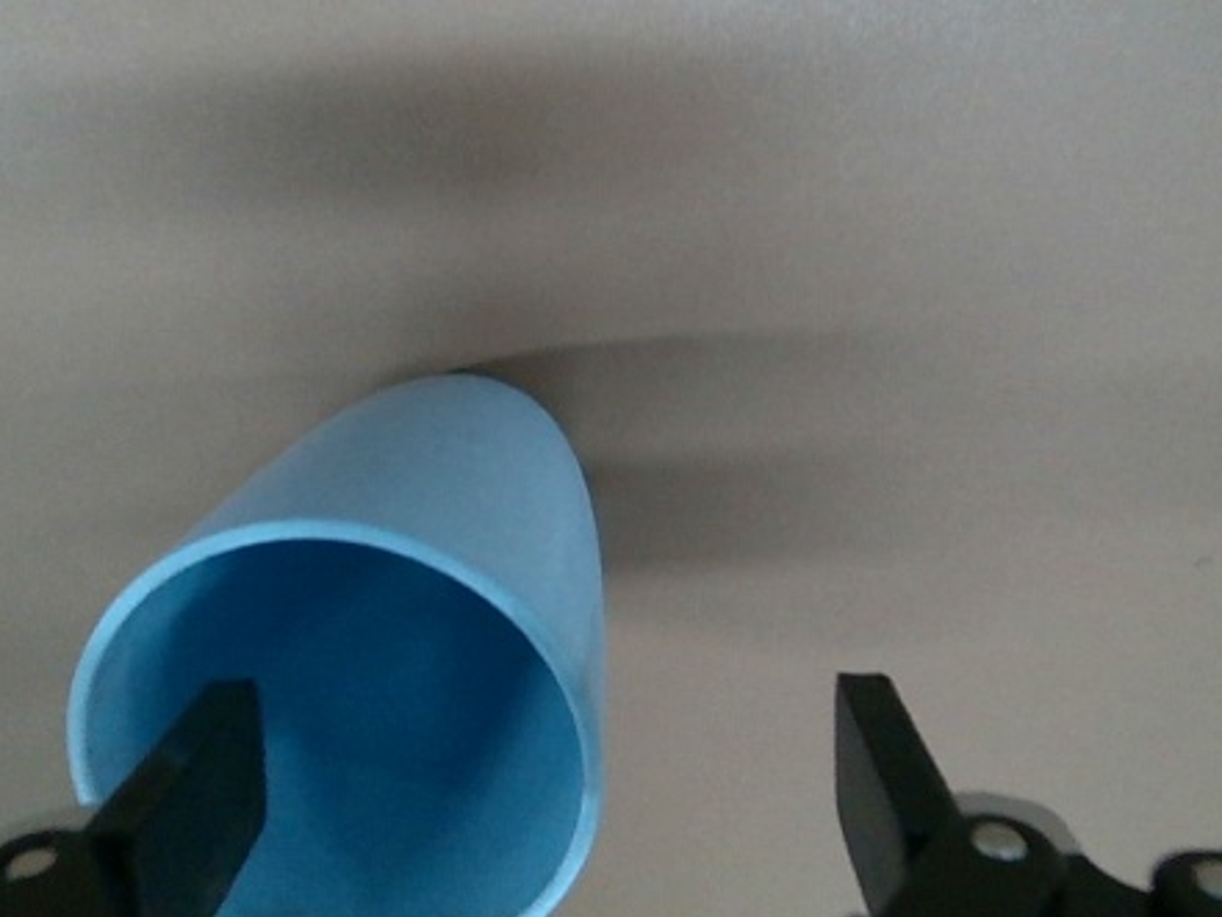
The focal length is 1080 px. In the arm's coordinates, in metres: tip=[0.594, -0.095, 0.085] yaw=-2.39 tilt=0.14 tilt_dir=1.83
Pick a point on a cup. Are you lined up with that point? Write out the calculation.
Cup: pixel (400, 580)
Going straight down, the gripper lands at: (595, 475)
Offset right in the picture ≈ -0.044 m
Offset up in the picture ≈ -0.021 m
Picture right, in the arm's axes = (cos(yaw), sin(yaw)) = (cos(-2.39), sin(-2.39)) = (-0.731, -0.683)
Picture up, in the arm's axes = (-sin(yaw), cos(yaw)) = (0.683, -0.731)
Move = offset right × picture right + offset up × picture up = -0.044 × (-0.731, -0.683) + (-0.021) × (0.683, -0.731) = (0.018, 0.045) m
Goal = tip + move = (0.594, -0.095) + (0.018, 0.045) = (0.612, -0.050) m
Distance to move = √(0.018² + 0.045²) = 0.048 m
Lined up (within 0.02 m)? 0.048 ≥ 0.02, so no
